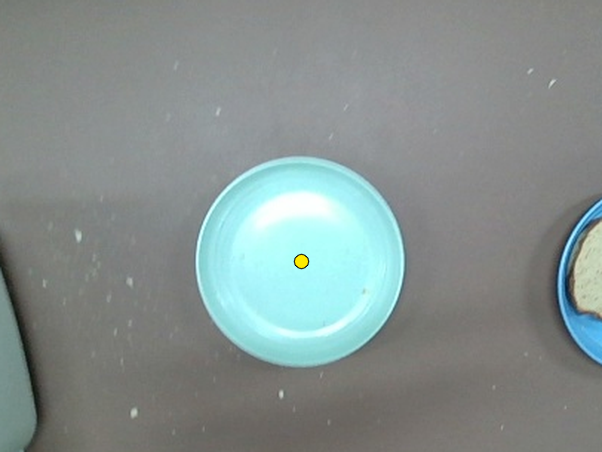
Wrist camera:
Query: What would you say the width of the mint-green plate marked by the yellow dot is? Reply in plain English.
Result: The mint-green plate marked by the yellow dot is roughly 202 millimeters across.
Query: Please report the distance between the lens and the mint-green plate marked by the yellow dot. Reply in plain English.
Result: The mint-green plate marked by the yellow dot has a depth from the camera of 567 millimeters.
